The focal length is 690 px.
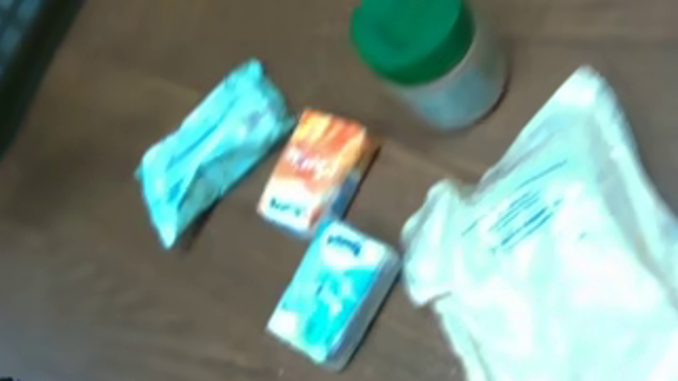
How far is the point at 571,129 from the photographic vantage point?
1.154ft

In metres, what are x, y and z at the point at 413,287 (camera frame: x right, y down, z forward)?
(0.042, 0.054, 0.383)

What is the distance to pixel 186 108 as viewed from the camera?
555mm

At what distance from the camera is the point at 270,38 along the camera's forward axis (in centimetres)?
53.7

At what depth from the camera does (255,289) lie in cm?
45.4

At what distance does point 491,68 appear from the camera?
39.0 cm

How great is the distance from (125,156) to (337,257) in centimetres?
25.8

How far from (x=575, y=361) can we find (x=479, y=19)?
0.185m

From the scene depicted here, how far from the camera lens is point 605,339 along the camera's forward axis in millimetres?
314

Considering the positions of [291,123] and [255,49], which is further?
[255,49]

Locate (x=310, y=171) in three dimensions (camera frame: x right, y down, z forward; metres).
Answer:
(-0.017, -0.012, 0.428)

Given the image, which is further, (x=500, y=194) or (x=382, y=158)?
(x=382, y=158)

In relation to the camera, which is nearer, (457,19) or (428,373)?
(457,19)

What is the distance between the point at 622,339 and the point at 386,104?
0.215 m

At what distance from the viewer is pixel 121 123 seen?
59.1cm

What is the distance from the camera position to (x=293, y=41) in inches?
20.54

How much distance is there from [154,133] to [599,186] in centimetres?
36.6

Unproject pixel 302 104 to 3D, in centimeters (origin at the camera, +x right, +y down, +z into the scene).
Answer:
(-2.6, -6.3, 49.3)

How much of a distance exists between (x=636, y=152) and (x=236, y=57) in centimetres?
31.8

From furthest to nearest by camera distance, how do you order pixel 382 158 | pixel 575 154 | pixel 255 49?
pixel 255 49, pixel 382 158, pixel 575 154

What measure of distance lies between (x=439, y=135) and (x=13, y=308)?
0.387 metres

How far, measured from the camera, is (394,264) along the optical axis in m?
0.397

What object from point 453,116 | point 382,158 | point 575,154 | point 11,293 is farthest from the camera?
point 11,293
